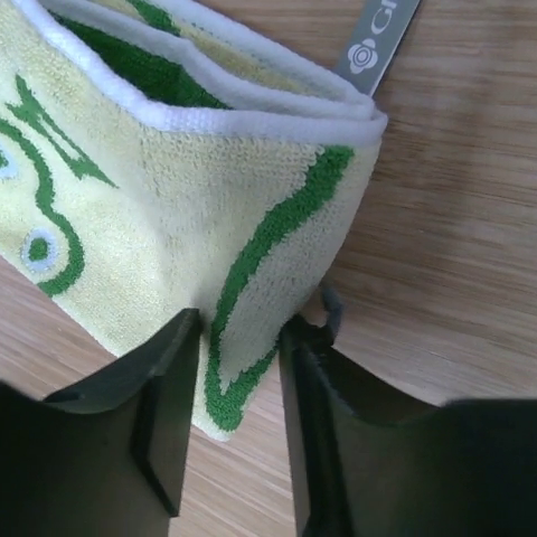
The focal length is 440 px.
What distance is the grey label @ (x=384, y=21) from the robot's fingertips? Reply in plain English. Estimated at 9.6cm.
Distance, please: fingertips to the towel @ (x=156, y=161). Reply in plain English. 6.1cm from the fingertips.
